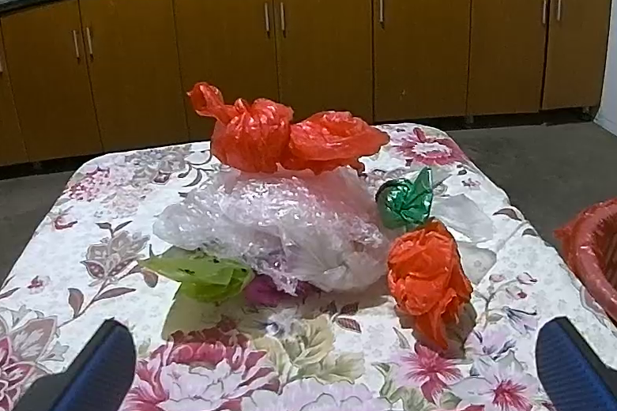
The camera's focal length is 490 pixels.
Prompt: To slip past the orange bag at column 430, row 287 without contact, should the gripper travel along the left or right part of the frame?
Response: Left

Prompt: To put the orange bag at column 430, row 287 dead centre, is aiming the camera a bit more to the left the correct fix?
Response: No

